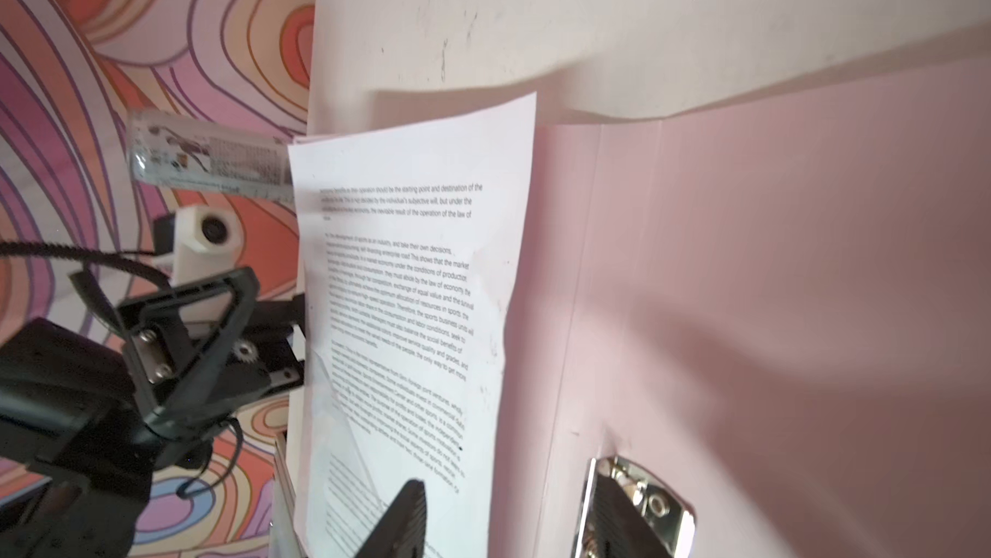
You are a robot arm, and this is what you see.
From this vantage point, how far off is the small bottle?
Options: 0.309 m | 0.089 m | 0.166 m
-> 0.309 m
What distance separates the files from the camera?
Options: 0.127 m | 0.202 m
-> 0.202 m
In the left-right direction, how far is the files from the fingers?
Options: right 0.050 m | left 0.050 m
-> left 0.050 m
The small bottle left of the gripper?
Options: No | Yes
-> Yes
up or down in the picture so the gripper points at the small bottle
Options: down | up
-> up
